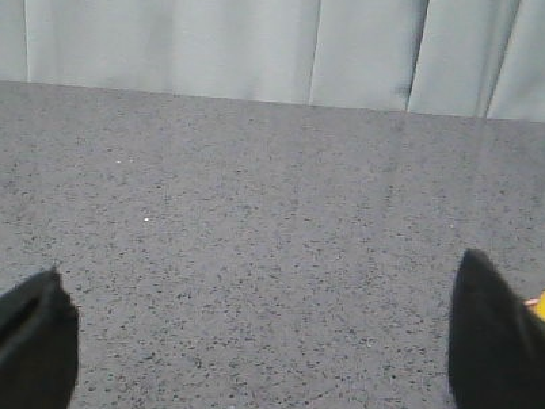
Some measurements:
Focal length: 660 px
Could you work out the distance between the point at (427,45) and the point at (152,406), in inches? That's roughly 20.5 in.
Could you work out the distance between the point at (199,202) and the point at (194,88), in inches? That's roughly 9.9 in.
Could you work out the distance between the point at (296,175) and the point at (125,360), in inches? That's roughly 10.6 in.
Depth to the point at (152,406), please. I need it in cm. Somewhere near 35.8 cm.
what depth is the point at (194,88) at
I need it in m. About 0.760 m from the camera.
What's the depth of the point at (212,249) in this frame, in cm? Depth: 48.9 cm.
